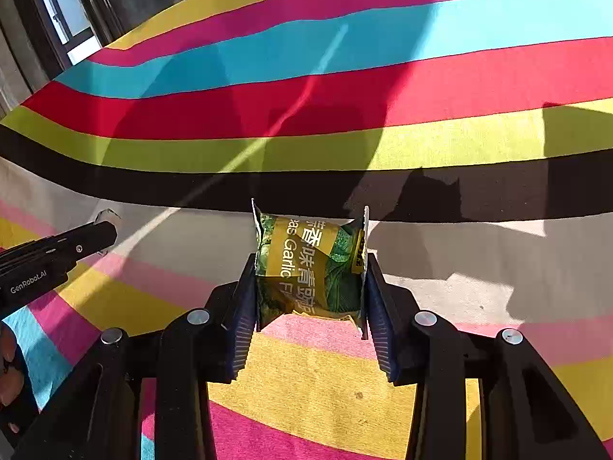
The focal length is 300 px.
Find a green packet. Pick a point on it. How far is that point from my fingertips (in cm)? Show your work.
Where the fingertips would meet: at (314, 270), depth ≈ 12.9 cm
Green packet: at (311, 263), depth ≈ 10.3 cm
Forward = object depth - fingertip depth = 10.3 - 12.9 = -2.6 cm
Right of the fingertips ≈ -0.1 cm
Down from the fingertips ≈ -1.0 cm
Straight-line distance = sqrt(forward^2 + right^2 + down^2) = sqrt((-2.6)^2 + (-0.1)^2 + (-1.0)^2) = 2.8 cm
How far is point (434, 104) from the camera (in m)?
0.216
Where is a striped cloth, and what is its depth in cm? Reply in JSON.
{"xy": [500, 96], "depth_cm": 18.8}
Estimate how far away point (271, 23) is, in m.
0.284
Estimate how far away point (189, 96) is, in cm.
32.5
